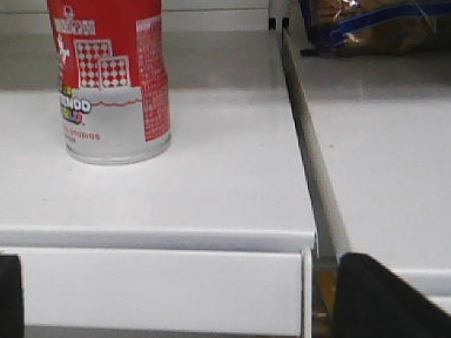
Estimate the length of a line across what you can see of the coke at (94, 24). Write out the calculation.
Actual size ≈ 4.8 cm
Edges: (52, 27), (161, 20)
Size in pixels = √((161 − 52)² + (27 − 20)²) = 109 px
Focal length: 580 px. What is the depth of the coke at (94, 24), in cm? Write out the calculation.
Depth = focal length × actual size ÷ size in pixels = 580 × 4.8 ÷ 109 = 25.5 cm
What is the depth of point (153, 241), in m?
0.21
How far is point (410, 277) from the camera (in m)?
0.18
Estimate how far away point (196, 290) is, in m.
0.21
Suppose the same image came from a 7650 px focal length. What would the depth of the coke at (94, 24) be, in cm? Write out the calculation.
Depth = focal length × actual size ÷ size in pixels = 7650 × 4.8 ÷ 109 = 336.9 cm
